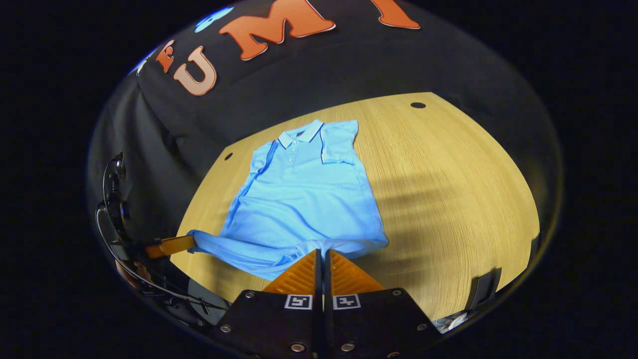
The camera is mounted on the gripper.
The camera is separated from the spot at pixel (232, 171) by 54 centimeters.
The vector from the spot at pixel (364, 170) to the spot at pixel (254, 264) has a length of 27 centimeters.
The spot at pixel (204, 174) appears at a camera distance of 78 centimeters.
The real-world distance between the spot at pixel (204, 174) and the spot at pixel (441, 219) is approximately 107 centimeters.
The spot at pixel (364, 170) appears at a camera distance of 30 centimeters.
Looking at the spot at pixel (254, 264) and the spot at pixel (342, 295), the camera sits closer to the spot at pixel (342, 295).
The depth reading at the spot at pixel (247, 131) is 70 centimeters.
